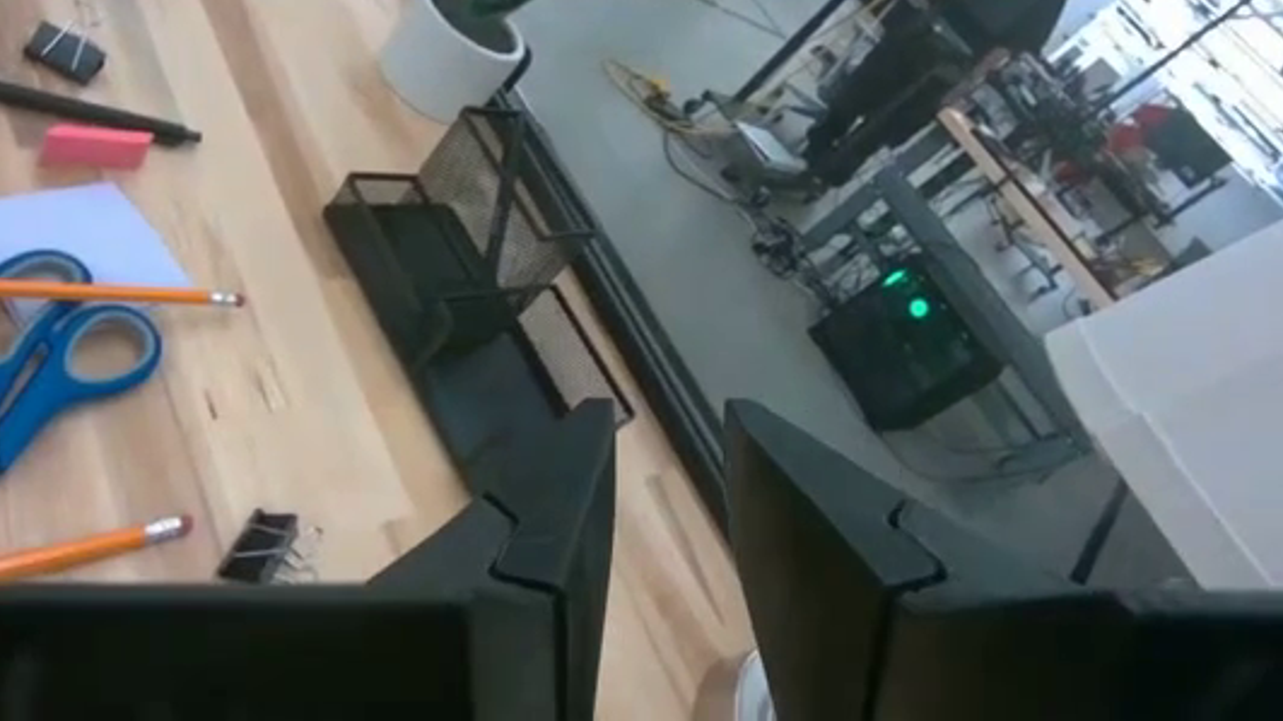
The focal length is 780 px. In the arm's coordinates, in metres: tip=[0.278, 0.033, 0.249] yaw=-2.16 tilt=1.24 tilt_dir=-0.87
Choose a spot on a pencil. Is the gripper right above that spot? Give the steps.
Pencil: at (59, 555)
Where the gripper would land: below the picture
Offset right in the picture ≈ -0.049 m
Offset up in the picture ≈ 0.068 m
Picture right, in the arm's axes = (cos(yaw), sin(yaw)) = (cos(-2.16), sin(-2.16)) = (-0.556, -0.831)
Picture up, in the arm's axes = (-sin(yaw), cos(yaw)) = (0.831, -0.556)
Move = offset right × picture right + offset up × picture up = -0.049 × (-0.556, -0.831) + 0.068 × (0.831, -0.556) = (0.084, 0.003) m
Goal = tip + move = (0.278, 0.033) + (0.084, 0.003) = (0.362, 0.036) m
Distance to move = √(0.084² + 0.003²) = 0.084 m
Lined up (within 0.02 m)? 0.084 ≥ 0.02, so no
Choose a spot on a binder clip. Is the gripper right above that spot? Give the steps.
Binder clip: at (264, 560)
Where the gripper would land: below the picture
Offset right in the picture ≈ 0.022 m
Offset up in the picture ≈ 0.087 m
Picture right, in the arm's axes = (cos(yaw), sin(yaw)) = (cos(-2.16), sin(-2.16)) = (-0.556, -0.831)
Picture up, in the arm's axes = (-sin(yaw), cos(yaw)) = (0.831, -0.556)
Move = offset right × picture right + offset up × picture up = 0.022 × (-0.556, -0.831) + 0.087 × (0.831, -0.556) = (0.060, -0.067) m
Goal = tip + move = (0.278, 0.033) + (0.060, -0.067) = (0.338, -0.034) m
Distance to move = √(0.060² + (-0.067)²) = 0.090 m
Lined up (within 0.02 m)? 0.090 ≥ 0.02, so no
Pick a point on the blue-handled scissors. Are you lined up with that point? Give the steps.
Blue-handled scissors: at (1, 408)
Where the gripper would land: below the picture
Offset right in the picture ≈ -0.091 m
Offset up in the picture ≈ 0.117 m
Picture right, in the arm's axes = (cos(yaw), sin(yaw)) = (cos(-2.16), sin(-2.16)) = (-0.556, -0.831)
Picture up, in the arm's axes = (-sin(yaw), cos(yaw)) = (0.831, -0.556)
Move = offset right × picture right + offset up × picture up = -0.091 × (-0.556, -0.831) + 0.117 × (0.831, -0.556) = (0.148, 0.011) m
Goal = tip + move = (0.278, 0.033) + (0.148, 0.011) = (0.426, 0.044) m
Distance to move = √(0.148² + 0.011²) = 0.148 m
Lined up (within 0.02 m)? 0.148 ≥ 0.02, so no
